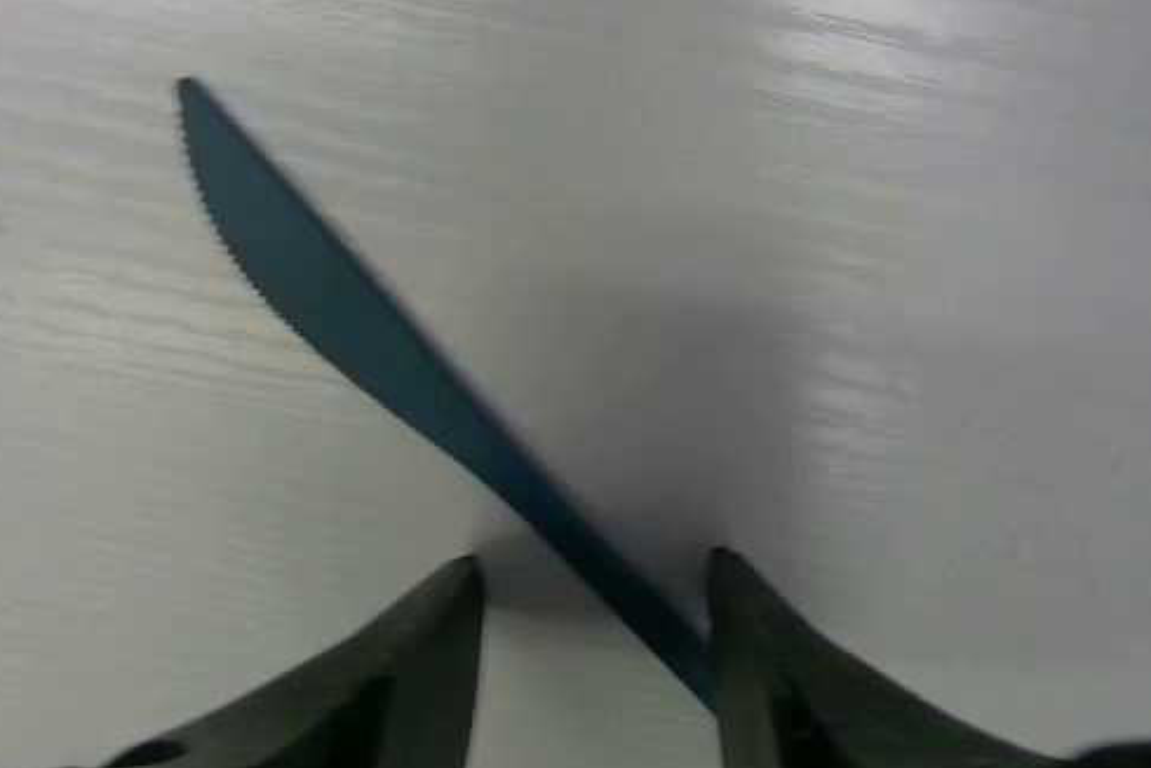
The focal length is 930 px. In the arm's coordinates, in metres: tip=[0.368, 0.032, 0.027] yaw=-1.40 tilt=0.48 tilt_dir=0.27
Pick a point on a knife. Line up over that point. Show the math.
Knife: pixel (280, 240)
Where the gripper would land: (598, 551)
Gap right in the image: about -0.045 m
Gap up in the image: about 0.053 m
Image right, in the arm's axes = (cos(yaw), sin(yaw)) = (cos(-1.40), sin(-1.40)) = (0.170, -0.985)
Image up, in the arm's axes = (-sin(yaw), cos(yaw)) = (0.985, 0.170)
Move = gap right * image right + gap up * image up = -0.045 * (0.170, -0.985) + 0.053 * (0.985, 0.170) = (0.045, 0.053) m
Goal = tip + move = (0.368, 0.032) + (0.045, 0.053) = (0.413, 0.085) m
Distance to move = sqrt(0.045^2 + 0.053^2) = 0.070 m
Lined up already (within 0.02 m)? 0.070 >= 0.02, so no
